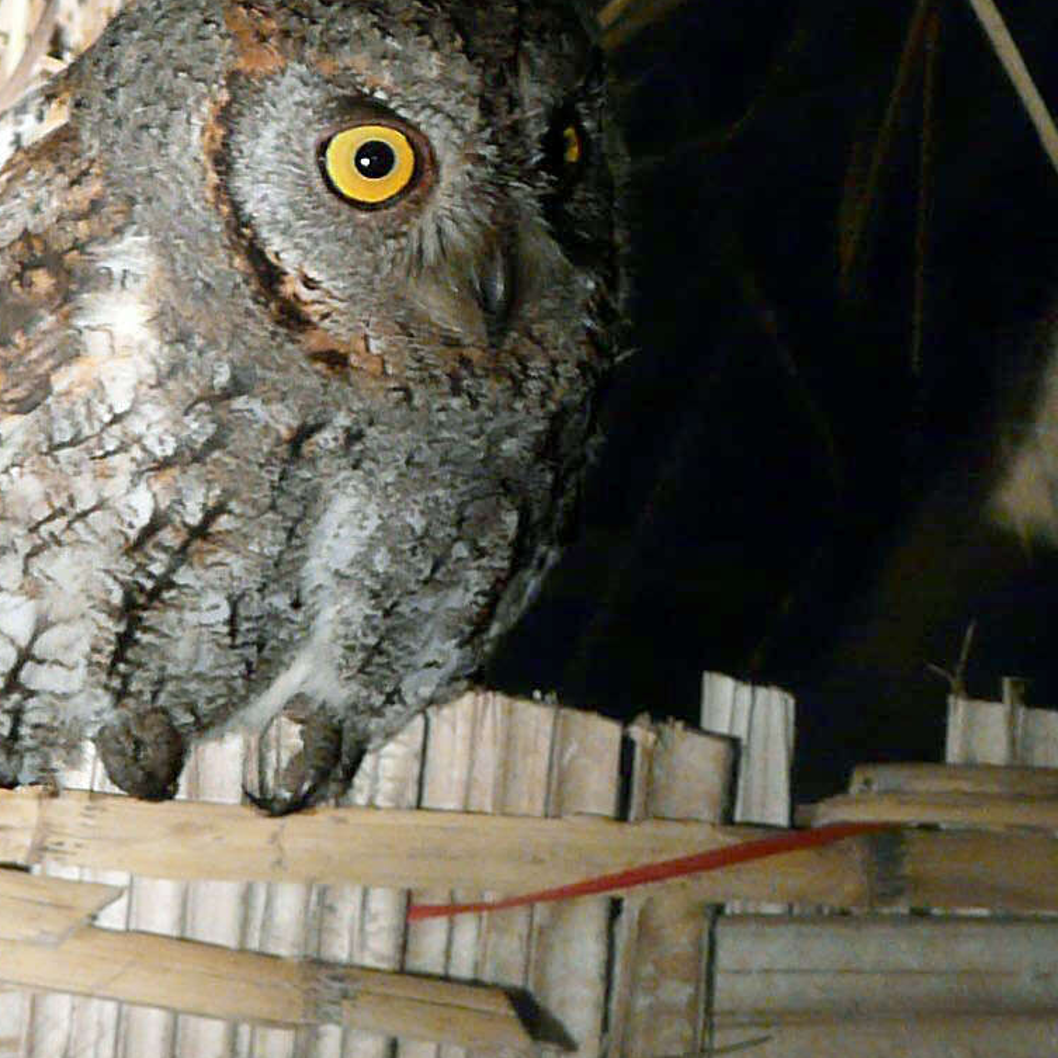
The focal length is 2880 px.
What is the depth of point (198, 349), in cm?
53.2
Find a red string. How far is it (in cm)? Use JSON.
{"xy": [656, 869], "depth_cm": 48.7}
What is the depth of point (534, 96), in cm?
51.8
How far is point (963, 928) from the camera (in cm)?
49.7
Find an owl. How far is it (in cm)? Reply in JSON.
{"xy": [233, 374], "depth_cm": 53.2}
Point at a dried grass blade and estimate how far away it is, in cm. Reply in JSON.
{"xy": [982, 13], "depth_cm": 48.7}
